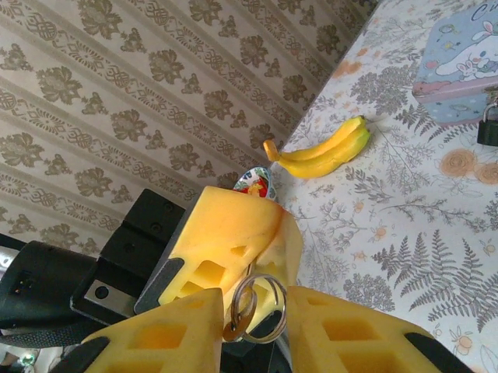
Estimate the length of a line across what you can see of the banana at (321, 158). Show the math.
Real span ~ 14.4 cm
Edges: (288, 170), (367, 142)
Span in the image = sqrt((367 - 288)**2 + (170 - 142)**2) = 84 px
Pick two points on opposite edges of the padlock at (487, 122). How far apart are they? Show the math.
Real span ~ 4.5 cm
Edges: (487, 106), (487, 144)
Span in the image = 144 - 106 = 38 px
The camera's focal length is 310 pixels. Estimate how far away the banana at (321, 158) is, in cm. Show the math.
Distance from the camera = focal length * real span / span in the image = 310 * 14.4 / 84 = 53.1 cm
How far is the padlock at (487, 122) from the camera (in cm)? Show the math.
Distance from the camera = focal length * real span / span in the image = 310 * 4.5 / 38 = 36.7 cm
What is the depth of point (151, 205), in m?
0.170
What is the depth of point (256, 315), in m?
0.118
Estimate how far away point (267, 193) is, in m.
0.567
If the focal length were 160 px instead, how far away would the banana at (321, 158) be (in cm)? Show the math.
Distance from the camera = focal length * real span / span in the image = 160 * 14.4 / 84 = 27.4 cm
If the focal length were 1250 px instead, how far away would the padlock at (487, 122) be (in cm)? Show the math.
Distance from the camera = focal length * real span / span in the image = 1250 * 4.5 / 38 = 148.0 cm
